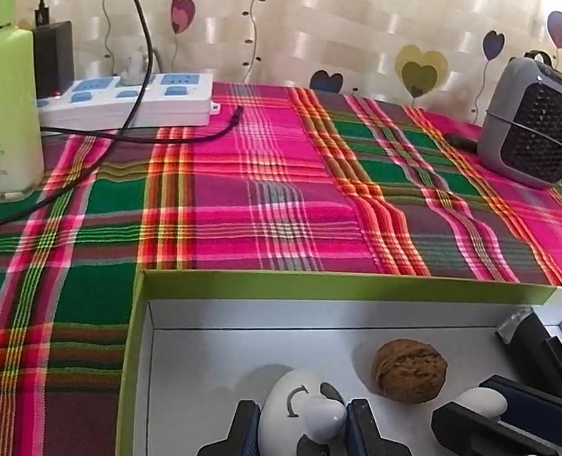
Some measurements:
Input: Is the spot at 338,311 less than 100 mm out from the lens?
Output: No
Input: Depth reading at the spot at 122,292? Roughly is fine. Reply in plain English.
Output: Its depth is about 162 mm.
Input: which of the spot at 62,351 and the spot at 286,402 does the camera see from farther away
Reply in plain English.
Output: It would be the spot at 62,351.
